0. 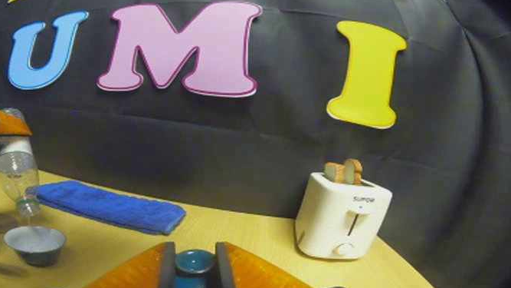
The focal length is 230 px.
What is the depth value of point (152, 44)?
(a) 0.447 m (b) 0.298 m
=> (a) 0.447 m
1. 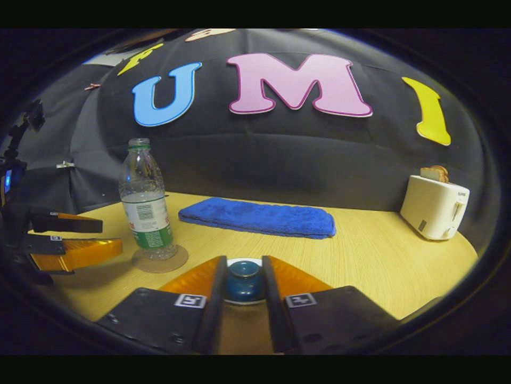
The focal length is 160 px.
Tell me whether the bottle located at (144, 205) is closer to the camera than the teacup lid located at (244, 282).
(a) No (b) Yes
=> (a) No
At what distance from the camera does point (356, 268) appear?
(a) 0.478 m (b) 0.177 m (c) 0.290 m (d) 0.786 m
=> (b) 0.177 m
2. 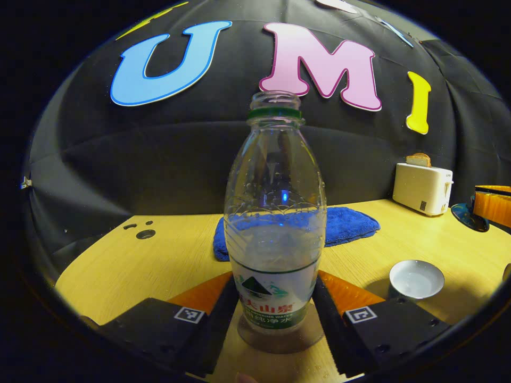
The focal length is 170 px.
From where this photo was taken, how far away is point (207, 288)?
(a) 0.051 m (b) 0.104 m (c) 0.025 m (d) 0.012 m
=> (b) 0.104 m
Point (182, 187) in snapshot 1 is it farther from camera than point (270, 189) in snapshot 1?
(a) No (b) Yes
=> (b) Yes
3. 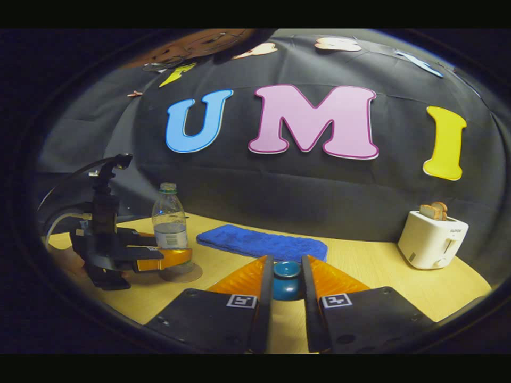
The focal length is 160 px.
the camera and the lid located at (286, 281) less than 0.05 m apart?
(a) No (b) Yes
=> (a) No
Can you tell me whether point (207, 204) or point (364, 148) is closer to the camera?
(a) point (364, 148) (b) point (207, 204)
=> (a) point (364, 148)
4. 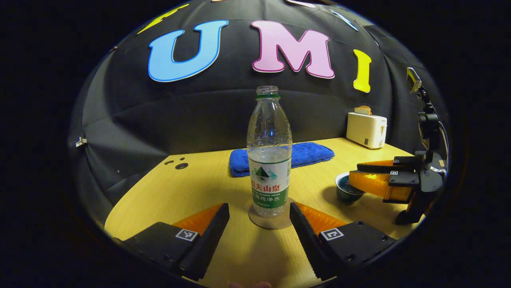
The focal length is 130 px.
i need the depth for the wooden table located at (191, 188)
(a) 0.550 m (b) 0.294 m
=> (b) 0.294 m
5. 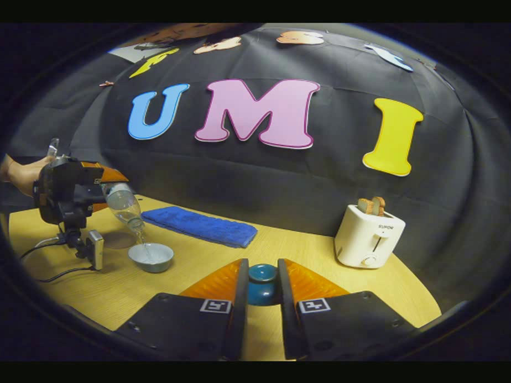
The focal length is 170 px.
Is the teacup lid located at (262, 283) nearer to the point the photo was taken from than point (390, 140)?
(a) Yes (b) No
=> (a) Yes
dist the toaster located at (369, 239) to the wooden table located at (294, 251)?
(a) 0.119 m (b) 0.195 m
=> (b) 0.195 m
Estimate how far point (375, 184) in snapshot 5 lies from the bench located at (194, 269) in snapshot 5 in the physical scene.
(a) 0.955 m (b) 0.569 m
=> (b) 0.569 m
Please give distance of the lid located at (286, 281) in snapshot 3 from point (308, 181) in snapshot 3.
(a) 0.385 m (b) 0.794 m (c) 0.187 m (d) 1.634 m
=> (a) 0.385 m
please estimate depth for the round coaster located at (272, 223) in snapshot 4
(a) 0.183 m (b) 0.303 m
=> (a) 0.183 m
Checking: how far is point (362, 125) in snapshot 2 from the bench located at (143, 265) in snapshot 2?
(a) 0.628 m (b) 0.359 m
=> (a) 0.628 m
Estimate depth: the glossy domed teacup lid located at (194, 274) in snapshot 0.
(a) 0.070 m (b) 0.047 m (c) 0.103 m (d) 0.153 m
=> (c) 0.103 m
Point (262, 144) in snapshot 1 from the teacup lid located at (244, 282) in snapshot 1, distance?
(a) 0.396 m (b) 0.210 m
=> (a) 0.396 m
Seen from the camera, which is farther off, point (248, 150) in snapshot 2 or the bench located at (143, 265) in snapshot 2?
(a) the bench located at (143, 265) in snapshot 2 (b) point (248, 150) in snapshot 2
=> (a) the bench located at (143, 265) in snapshot 2
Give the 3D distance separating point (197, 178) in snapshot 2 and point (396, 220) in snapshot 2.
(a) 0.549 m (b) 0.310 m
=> (a) 0.549 m
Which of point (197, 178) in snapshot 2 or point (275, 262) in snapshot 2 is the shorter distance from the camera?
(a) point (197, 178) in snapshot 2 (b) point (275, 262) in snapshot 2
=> (b) point (275, 262) in snapshot 2
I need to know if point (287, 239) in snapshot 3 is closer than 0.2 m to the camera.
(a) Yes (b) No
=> (b) No
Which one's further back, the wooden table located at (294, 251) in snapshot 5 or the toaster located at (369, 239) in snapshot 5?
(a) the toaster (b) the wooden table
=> (b) the wooden table
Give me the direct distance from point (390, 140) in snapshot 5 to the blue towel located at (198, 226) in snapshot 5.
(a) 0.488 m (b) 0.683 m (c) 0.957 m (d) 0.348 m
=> (b) 0.683 m
